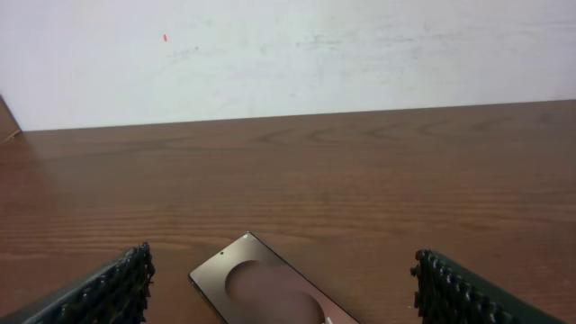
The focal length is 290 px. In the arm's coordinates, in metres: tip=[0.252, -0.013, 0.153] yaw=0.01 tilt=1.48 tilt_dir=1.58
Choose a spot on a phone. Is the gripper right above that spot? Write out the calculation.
Phone: pixel (253, 288)
Going straight down, the gripper lands: below the image
Gap right in the image ~ -0.038 m
Gap up in the image ~ 0.100 m
Image right, in the arm's axes = (cos(yaw), sin(yaw)) = (cos(0.01), sin(0.01)) = (1.000, 0.010)
Image up, in the arm's axes = (-sin(yaw), cos(yaw)) = (-0.010, 1.000)
Move = gap right * image right + gap up * image up = -0.038 * (1.000, 0.010) + 0.100 * (-0.010, 1.000) = (-0.039, 0.100) m
New position = tip + move = (0.252, -0.013) + (-0.039, 0.100) = (0.213, 0.087) m
Distance to move = sqrt((-0.039)**2 + 0.100**2) = 0.107 m
Lined up (within 0.02 m)? 0.107 >= 0.02, so no
